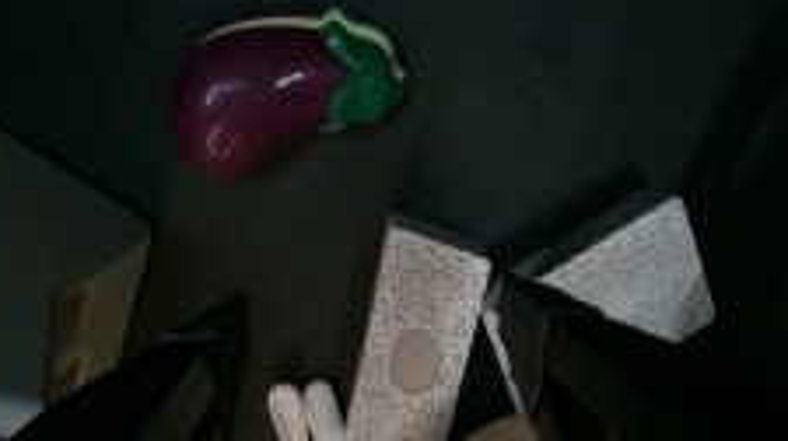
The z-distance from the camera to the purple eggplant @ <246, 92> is 17.4 cm.
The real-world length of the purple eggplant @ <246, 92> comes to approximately 7.4 cm.
